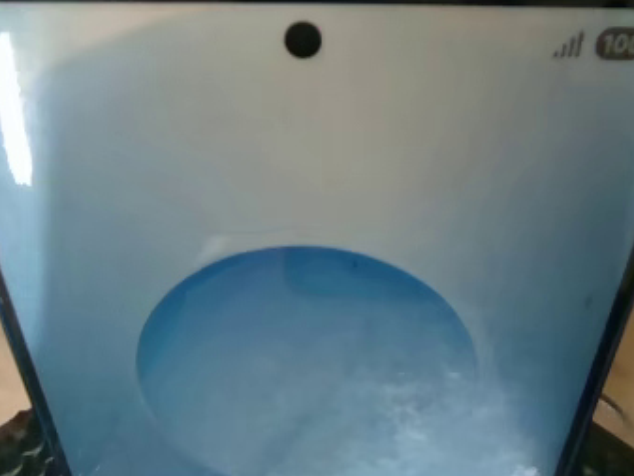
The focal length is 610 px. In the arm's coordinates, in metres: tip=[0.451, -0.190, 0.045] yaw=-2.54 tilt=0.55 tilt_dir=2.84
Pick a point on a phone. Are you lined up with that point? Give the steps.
Phone: pixel (315, 179)
Going straight down, the gripper lands at: (316, 447)
Error right in the image: about 0.003 m
Error up in the image: about 0.050 m
Image right, in the arm's axes = (cos(yaw), sin(yaw)) = (cos(-2.54), sin(-2.54)) = (-0.824, -0.566)
Image up, in the arm's axes = (-sin(yaw), cos(yaw)) = (0.566, -0.824)
Move = error right * image right + error up * image up = 0.003 * (-0.824, -0.566) + 0.050 * (0.566, -0.824) = (0.026, -0.043) m
Target = tip + move = (0.451, -0.190) + (0.026, -0.043) = (0.477, -0.233) m
Length of the move = sqrt(0.026^2 + (-0.043)^2) = 0.050 m
Lined up (within 0.02 m)? 0.050 >= 0.02, so no
